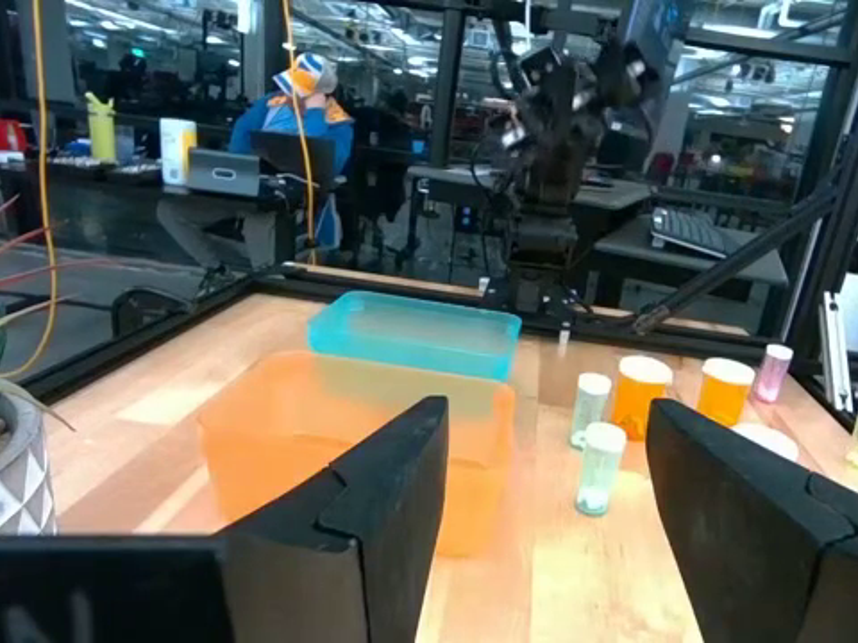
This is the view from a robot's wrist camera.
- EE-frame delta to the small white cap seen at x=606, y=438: 2.5 inches right, 6.0 inches down, 9.8 inches forward
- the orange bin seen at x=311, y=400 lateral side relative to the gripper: Left
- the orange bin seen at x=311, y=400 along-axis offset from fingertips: 12.0 inches
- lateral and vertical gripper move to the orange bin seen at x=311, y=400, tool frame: 6.1 inches left, 6.0 inches down
